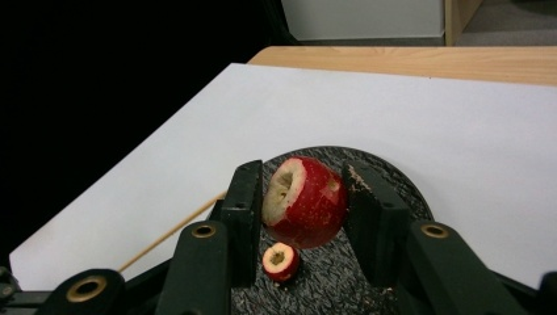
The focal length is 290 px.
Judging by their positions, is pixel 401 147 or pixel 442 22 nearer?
pixel 401 147

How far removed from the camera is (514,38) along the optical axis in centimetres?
116.3

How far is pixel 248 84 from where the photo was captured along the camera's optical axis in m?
0.514

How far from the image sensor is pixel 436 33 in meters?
1.368

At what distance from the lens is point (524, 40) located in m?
1.137

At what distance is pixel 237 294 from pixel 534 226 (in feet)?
0.736

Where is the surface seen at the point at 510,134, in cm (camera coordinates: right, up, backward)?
(20.1, 2.0, -24.5)

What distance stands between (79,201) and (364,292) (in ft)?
1.606

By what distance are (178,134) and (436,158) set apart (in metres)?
0.400

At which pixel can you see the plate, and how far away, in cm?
(413, 193), 22.2 cm

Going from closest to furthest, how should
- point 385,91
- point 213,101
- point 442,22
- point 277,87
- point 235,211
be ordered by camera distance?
point 235,211 < point 385,91 < point 277,87 < point 213,101 < point 442,22

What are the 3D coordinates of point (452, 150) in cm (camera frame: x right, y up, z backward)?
(15.9, 0.6, -25.8)

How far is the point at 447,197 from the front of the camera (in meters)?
0.232

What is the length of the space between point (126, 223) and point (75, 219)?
0.431 ft

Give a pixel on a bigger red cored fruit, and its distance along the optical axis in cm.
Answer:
[309, 202], 8.7 cm

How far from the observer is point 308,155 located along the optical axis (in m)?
0.299

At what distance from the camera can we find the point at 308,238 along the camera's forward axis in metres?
0.091

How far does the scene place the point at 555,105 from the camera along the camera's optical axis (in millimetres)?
246

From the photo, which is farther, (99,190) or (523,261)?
(99,190)
